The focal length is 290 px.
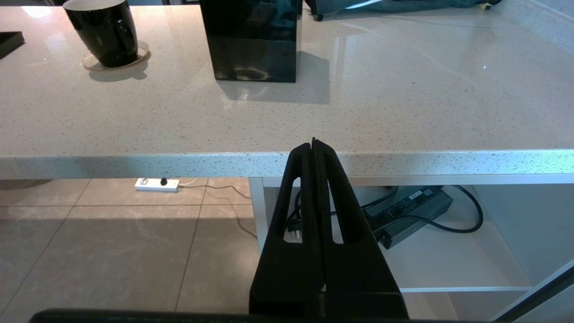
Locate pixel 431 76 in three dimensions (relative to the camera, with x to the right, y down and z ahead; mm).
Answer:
(222, -137, 453)

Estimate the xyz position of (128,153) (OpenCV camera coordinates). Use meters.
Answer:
(-0.186, -0.012, 0.330)

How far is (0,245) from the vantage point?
1239 mm

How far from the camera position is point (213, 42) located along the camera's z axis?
411mm

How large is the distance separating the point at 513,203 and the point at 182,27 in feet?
2.793

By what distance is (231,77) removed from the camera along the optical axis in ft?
1.456

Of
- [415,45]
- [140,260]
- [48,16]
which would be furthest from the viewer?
[140,260]

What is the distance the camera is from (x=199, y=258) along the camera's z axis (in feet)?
3.934

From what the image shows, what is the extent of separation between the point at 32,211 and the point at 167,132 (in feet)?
4.870

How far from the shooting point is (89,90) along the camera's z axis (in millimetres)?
432

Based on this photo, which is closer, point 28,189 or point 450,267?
point 450,267

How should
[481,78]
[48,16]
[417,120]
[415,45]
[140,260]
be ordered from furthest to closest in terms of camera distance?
[140,260] > [48,16] > [415,45] > [481,78] > [417,120]

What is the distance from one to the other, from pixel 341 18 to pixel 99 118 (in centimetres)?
52.2

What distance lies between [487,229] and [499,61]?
1.401 feet

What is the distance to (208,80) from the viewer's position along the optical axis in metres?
0.446

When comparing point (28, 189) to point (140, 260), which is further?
point (28, 189)

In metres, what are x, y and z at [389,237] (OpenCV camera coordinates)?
(0.217, 0.159, 0.631)

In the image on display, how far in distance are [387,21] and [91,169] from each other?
0.621m

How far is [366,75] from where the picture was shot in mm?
455

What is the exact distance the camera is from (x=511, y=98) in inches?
16.19

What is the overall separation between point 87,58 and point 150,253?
93.6 cm

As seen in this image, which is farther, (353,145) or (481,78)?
(481,78)

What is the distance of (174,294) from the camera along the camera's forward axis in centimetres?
110.2
